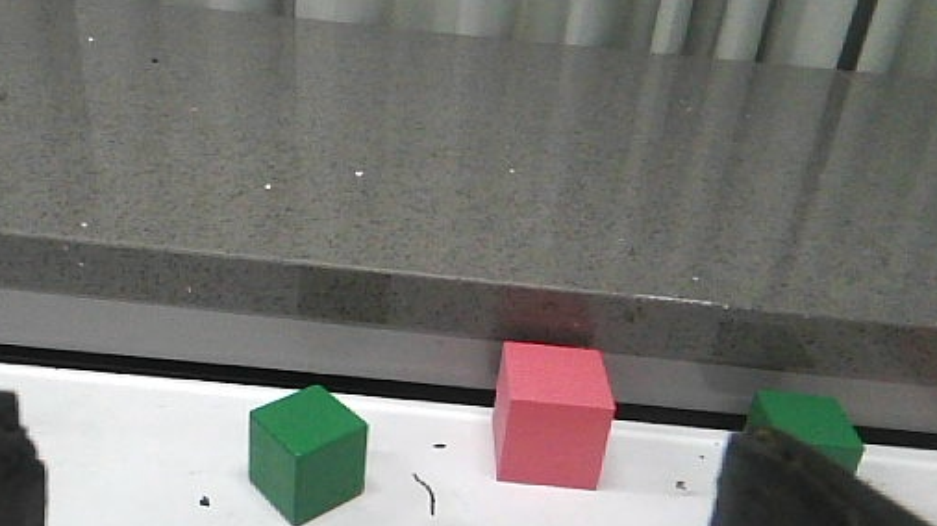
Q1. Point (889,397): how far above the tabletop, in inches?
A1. 1.5 inches.

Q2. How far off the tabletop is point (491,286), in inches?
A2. 3.5 inches.

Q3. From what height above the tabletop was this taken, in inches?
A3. 14.1 inches.

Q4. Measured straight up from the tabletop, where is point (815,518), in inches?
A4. 11.9 inches.

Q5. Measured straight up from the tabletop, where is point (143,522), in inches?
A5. 0.0 inches.

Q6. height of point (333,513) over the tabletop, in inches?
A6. 0.0 inches.

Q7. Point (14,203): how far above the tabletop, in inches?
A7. 3.7 inches.

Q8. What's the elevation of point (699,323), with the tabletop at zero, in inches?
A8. 3.1 inches.

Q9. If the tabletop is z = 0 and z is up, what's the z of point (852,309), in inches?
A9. 3.7 inches.

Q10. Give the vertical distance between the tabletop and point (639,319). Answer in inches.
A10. 3.0 inches.

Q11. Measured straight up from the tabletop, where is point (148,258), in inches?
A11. 3.3 inches.

